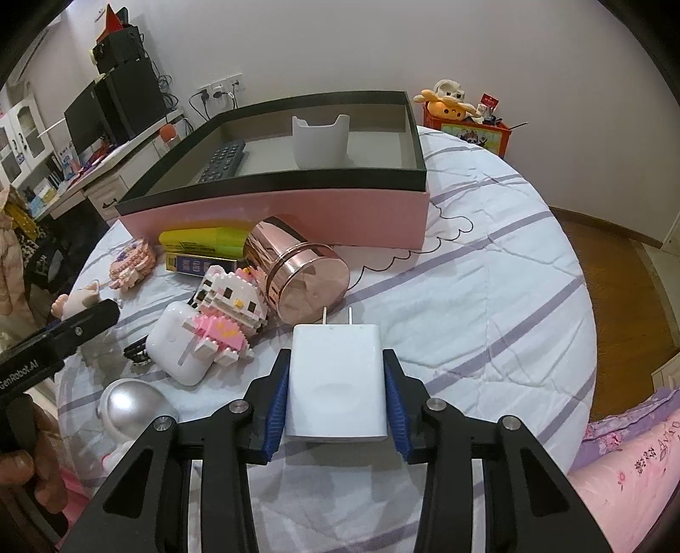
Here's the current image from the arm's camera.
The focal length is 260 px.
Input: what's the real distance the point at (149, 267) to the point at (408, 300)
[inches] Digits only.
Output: 8.5
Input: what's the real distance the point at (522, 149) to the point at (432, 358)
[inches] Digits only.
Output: 54.7
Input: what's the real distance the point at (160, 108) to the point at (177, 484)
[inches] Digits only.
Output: 55.9
